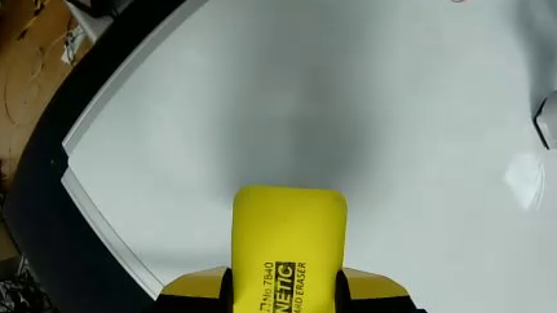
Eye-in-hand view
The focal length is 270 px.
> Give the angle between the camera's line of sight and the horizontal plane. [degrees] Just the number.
87
